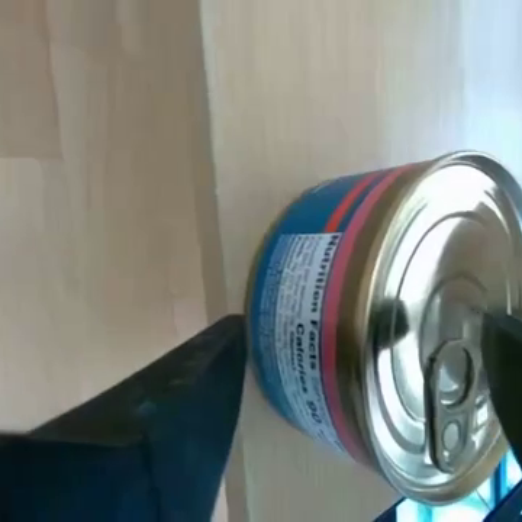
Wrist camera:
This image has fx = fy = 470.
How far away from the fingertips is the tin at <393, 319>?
14 mm.
